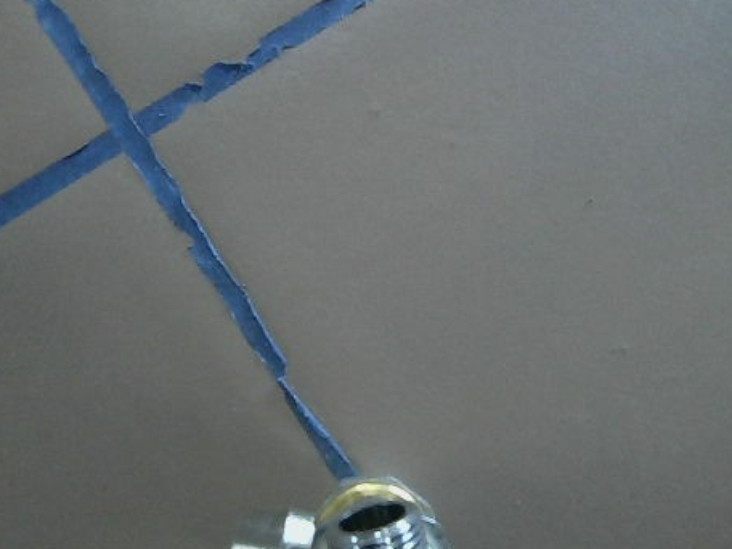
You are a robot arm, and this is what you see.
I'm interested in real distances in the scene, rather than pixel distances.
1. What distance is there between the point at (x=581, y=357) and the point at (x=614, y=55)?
11.6 cm
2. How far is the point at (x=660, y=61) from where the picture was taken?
28.3 cm
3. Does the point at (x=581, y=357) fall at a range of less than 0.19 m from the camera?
no
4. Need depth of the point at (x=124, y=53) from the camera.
27.5 cm
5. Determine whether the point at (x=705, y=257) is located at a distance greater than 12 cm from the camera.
yes
